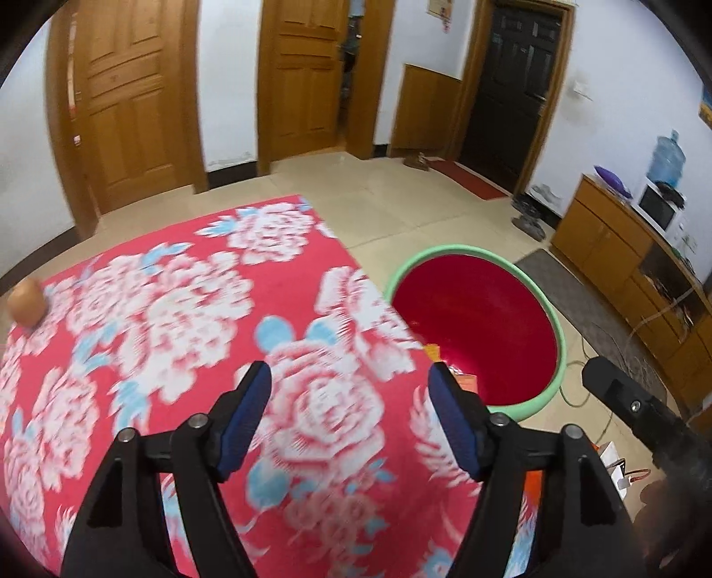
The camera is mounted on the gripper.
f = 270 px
Checking: how far is the red floral cloth @ x=178, y=334 from my camera right now?
The distance from the camera to the red floral cloth @ x=178, y=334 is 21.4 centimeters.
Checking: how far is the spot at pixel x=297, y=150 from my camera right now?
The distance from the camera to the spot at pixel x=297, y=150 is 201.9 centimeters.
Checking: how far is the spot at pixel x=167, y=202 from my camera right now?
The distance from the camera to the spot at pixel x=167, y=202 is 140.5 centimeters.
Checking: how far is the spot at pixel x=368, y=170 from my camera right now?
The distance from the camera to the spot at pixel x=368, y=170 is 192.7 centimeters.
Checking: how far is the spot at pixel x=539, y=435 from my camera right now?
The distance from the camera to the spot at pixel x=539, y=435 is 6.4 centimeters.
